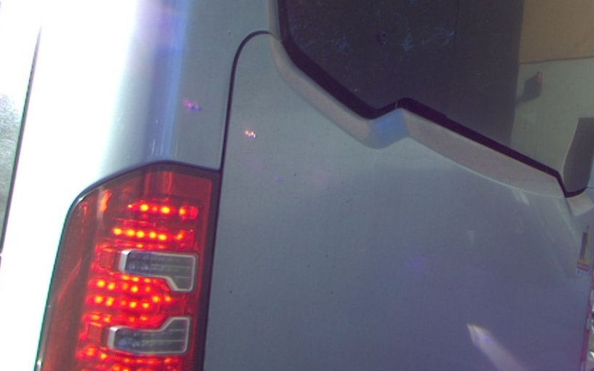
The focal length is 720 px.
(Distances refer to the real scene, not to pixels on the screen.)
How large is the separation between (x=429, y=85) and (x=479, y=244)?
0.45m

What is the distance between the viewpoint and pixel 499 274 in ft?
6.40

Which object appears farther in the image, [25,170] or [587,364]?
[587,364]

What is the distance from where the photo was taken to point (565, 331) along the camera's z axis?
2418 mm

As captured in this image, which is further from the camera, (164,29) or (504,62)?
(504,62)

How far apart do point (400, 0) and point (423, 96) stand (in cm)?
20

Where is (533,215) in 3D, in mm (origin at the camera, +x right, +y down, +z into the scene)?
(710, 87, 2108)

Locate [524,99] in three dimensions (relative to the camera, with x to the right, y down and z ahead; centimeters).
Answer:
(65, -24, 203)

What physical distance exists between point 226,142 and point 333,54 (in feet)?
1.08

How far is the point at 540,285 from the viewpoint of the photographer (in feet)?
7.18

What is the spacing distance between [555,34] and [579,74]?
0.92ft

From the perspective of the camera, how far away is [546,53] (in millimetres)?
2169

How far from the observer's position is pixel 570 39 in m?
2.35

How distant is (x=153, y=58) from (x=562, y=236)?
1622mm

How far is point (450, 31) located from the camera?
1.67 metres

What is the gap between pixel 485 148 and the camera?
2101 millimetres

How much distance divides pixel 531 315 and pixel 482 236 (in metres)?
0.48

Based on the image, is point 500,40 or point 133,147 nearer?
point 133,147

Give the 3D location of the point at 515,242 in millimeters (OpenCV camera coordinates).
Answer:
(620, 155, 1992)

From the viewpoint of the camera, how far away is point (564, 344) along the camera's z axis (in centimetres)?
247

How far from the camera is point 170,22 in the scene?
1183 millimetres

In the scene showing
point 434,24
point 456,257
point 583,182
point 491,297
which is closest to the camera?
point 434,24

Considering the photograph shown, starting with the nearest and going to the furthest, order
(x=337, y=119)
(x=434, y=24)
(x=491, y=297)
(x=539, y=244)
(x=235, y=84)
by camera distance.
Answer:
1. (x=235, y=84)
2. (x=337, y=119)
3. (x=434, y=24)
4. (x=491, y=297)
5. (x=539, y=244)
